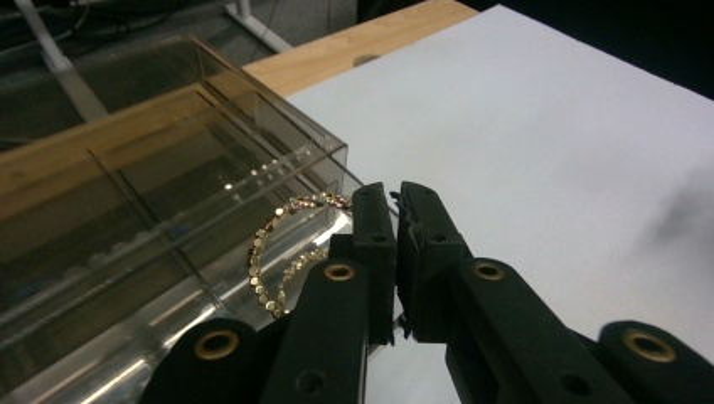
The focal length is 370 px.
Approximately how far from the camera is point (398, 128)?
341mm

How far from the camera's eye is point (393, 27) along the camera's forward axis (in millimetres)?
505

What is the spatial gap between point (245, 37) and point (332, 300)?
1.813 metres

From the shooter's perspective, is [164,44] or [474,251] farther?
[474,251]

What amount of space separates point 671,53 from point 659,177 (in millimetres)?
324

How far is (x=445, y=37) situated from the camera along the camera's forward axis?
18.21 inches

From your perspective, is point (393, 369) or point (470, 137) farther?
point (470, 137)

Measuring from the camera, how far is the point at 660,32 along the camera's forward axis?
52.5cm

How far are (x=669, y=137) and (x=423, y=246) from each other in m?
0.428

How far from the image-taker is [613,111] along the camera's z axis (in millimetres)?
389

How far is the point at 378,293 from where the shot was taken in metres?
0.076

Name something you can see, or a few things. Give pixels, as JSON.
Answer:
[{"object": "gold bead bracelet", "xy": [261, 256]}]

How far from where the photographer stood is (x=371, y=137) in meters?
0.330

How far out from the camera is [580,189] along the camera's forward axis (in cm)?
31.1

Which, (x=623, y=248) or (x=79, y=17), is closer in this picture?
(x=623, y=248)

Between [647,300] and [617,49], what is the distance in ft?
1.592

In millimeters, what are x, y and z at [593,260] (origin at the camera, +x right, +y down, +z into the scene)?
(173, 42, 266)

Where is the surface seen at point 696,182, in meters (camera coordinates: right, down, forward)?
(0.307, -0.018, 0.328)
